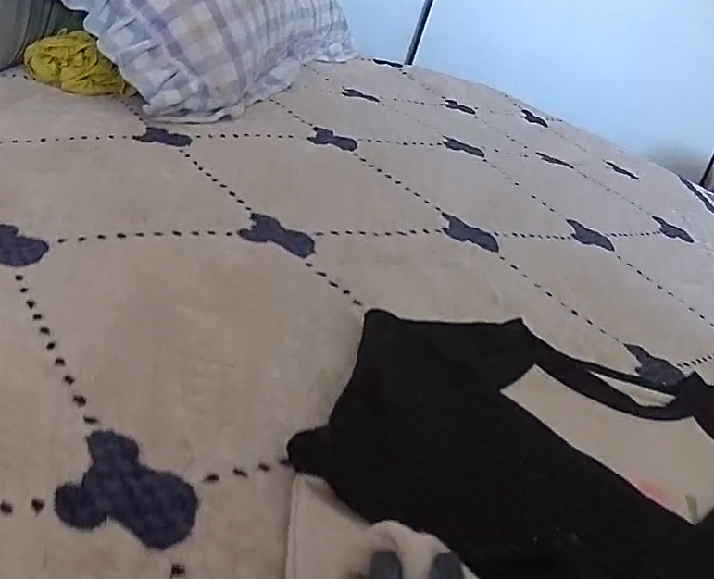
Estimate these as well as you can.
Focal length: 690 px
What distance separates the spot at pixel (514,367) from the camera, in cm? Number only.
41.4
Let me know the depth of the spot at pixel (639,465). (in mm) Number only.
364
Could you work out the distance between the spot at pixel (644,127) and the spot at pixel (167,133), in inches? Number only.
56.2
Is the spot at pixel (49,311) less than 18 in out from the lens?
yes
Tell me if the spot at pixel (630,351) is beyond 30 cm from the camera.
yes
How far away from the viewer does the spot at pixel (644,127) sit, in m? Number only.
1.705
